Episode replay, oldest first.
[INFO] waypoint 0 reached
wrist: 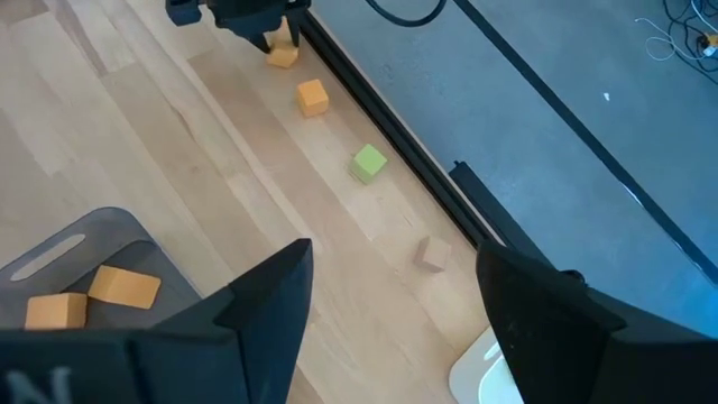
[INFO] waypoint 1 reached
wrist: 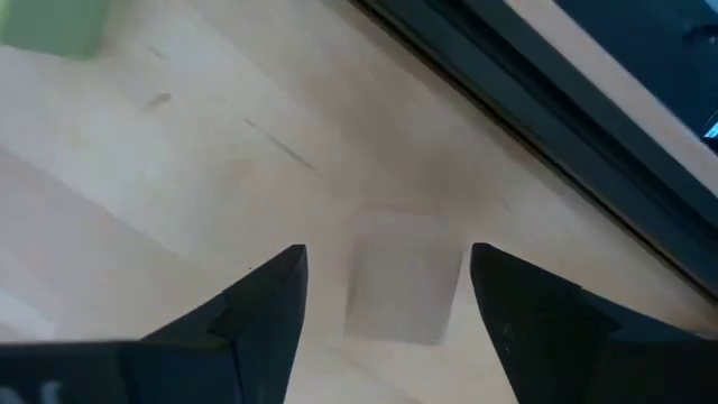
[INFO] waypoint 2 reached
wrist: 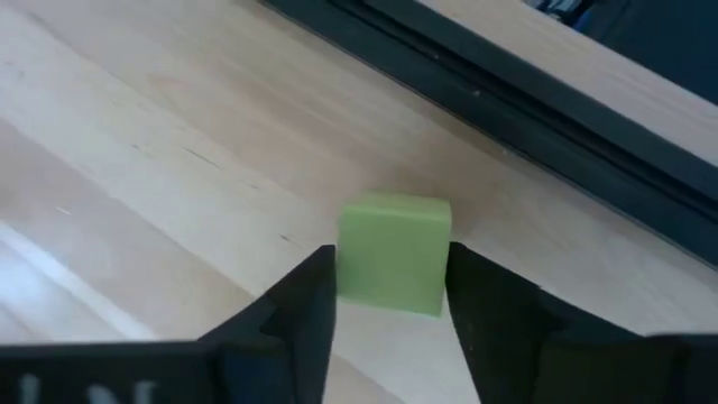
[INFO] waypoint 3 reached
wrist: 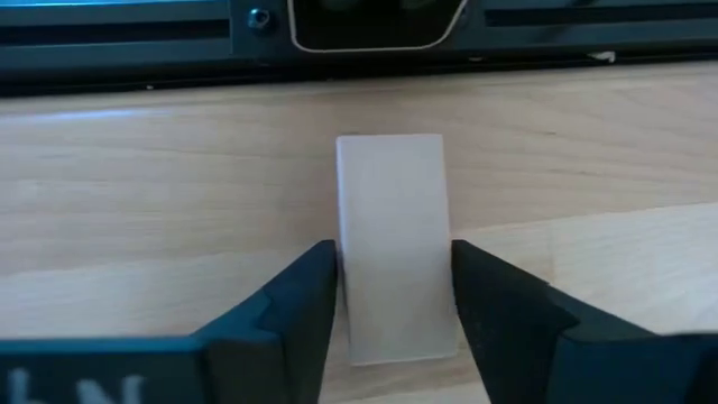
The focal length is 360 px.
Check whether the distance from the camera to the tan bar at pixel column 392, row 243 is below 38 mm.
No.

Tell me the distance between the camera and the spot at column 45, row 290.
It's roughly 93 mm from the lens.

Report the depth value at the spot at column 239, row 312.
Close to 64 mm.

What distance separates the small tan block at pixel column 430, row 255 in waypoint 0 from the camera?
Its depth is about 405 mm.

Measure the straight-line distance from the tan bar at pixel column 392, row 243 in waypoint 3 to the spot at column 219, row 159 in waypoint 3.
I'd say 53 mm.

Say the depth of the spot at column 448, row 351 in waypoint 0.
399 mm, roughly.

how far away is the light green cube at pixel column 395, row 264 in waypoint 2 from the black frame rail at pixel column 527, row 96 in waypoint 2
Around 59 mm.

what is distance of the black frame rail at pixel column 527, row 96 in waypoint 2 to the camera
I'd say 100 mm.

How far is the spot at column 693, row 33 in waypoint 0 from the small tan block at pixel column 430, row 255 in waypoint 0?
Somewhere around 2602 mm.

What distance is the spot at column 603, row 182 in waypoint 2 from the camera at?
I'd estimate 100 mm.

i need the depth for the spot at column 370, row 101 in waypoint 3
Maybe 108 mm.

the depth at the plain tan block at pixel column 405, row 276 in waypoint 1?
That's 126 mm.

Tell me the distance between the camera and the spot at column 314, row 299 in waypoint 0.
The camera is 391 mm from the spot at column 314, row 299 in waypoint 0.

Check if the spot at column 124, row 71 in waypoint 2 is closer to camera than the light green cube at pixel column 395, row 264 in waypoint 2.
No.

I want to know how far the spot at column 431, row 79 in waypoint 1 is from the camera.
That's 110 mm.

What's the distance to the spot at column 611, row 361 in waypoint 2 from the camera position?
46 mm.

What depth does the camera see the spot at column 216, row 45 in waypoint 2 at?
Roughly 133 mm from the viewpoint.

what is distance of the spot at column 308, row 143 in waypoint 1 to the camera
It's 115 mm away.

